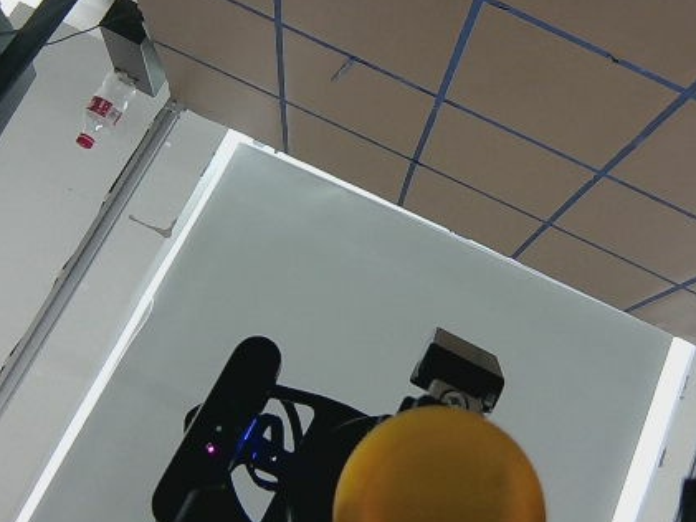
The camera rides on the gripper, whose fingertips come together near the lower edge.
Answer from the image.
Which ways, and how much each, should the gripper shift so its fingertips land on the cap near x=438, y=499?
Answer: I can touch the cap near x=438, y=499 with my fingertips by moving 0.3 cm to the left, 0.3 cm up and 0.3 cm back.
